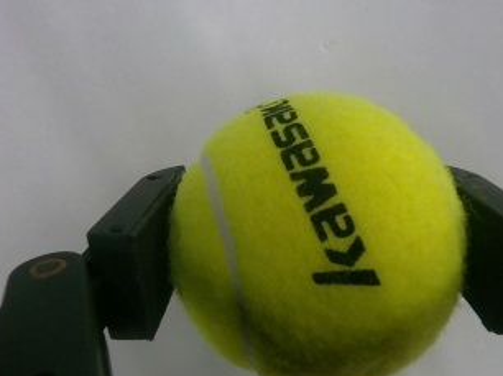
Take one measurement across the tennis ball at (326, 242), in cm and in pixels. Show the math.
Physical span ≈ 6.2 cm
Endpoints: (170, 242), (464, 242)
Span in pixels = 464 - 170 = 294 px
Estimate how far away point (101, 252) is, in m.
0.071
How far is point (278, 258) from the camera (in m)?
0.064
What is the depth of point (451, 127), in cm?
14.2
